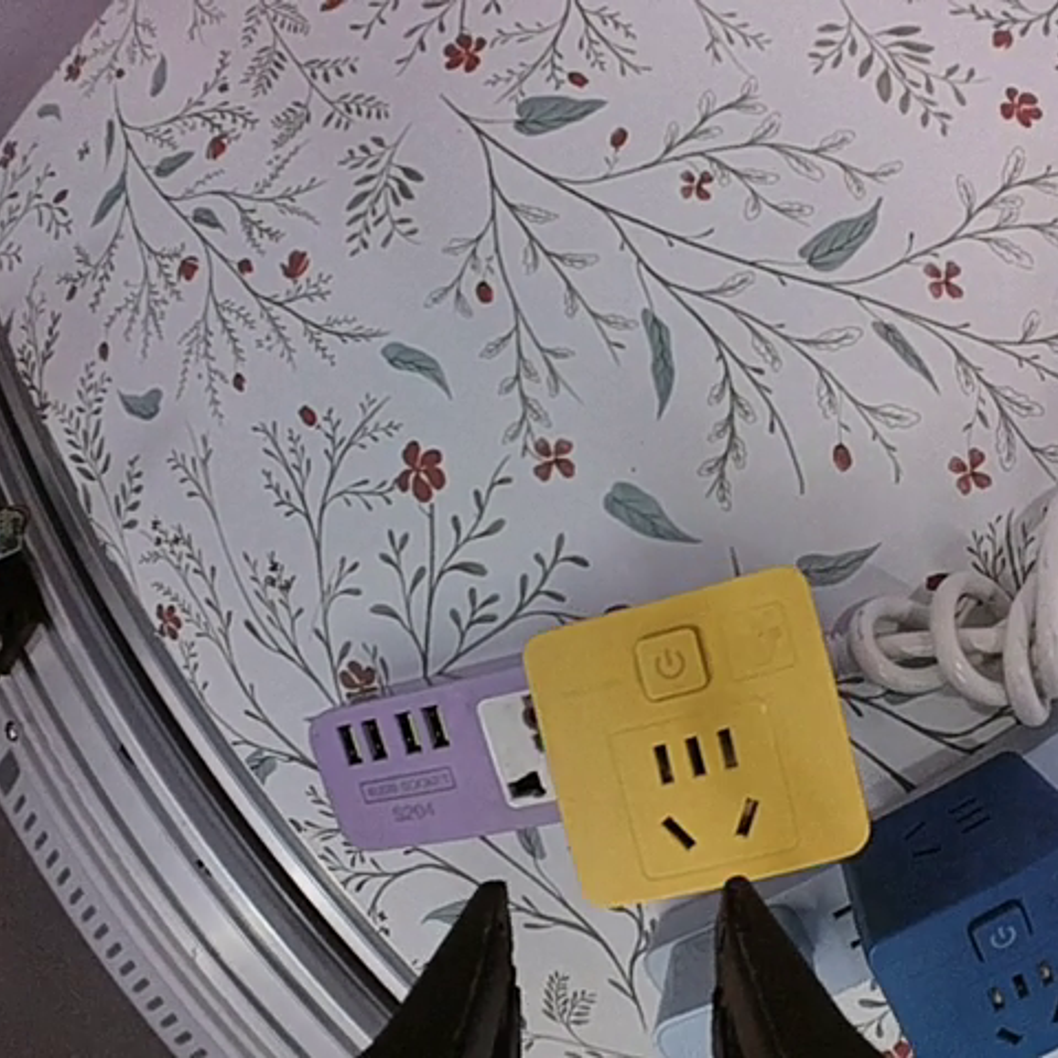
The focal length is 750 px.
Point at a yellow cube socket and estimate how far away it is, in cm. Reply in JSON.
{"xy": [699, 750], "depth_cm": 14.0}
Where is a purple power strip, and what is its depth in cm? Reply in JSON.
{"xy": [406, 761], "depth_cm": 21.6}
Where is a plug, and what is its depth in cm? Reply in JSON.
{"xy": [988, 909], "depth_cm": 13.3}
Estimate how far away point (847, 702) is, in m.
0.223
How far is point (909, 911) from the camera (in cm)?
14.1
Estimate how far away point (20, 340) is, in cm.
28.9
